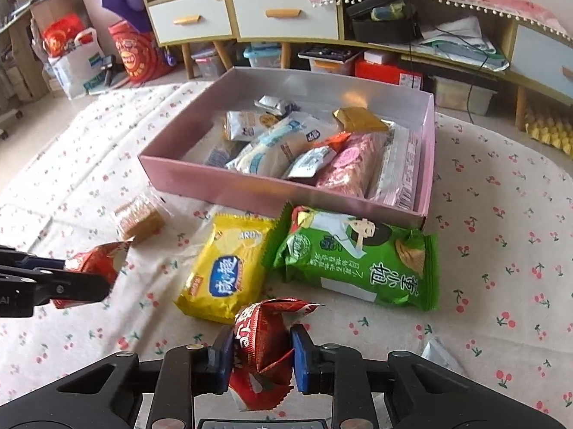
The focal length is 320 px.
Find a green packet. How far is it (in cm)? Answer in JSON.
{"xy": [374, 262], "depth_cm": 18.7}
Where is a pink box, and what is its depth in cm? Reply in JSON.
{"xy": [319, 93], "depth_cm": 35.2}
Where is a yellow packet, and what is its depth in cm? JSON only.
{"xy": [228, 273], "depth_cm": 21.9}
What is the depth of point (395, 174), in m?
0.243
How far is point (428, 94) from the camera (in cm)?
29.0
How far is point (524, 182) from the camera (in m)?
0.257
